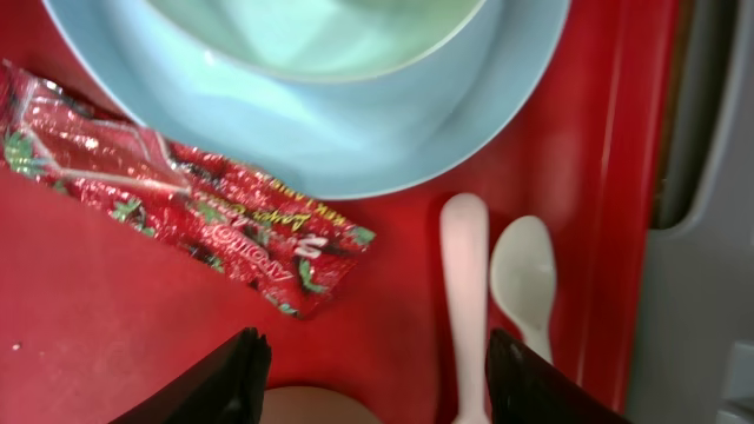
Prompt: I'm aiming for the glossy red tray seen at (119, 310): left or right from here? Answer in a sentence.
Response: With the gripper as reference, the glossy red tray sits to the left.

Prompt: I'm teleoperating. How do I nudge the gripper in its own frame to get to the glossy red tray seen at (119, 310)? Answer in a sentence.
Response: Measured from the fingertips in the gripper's frame, the glossy red tray seen at (119, 310) lies 4.0 in left, 1.1 in down and 1.9 in forward.

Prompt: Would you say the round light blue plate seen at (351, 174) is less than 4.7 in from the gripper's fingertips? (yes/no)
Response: yes

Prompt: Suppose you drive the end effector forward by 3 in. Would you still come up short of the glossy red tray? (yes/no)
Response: no

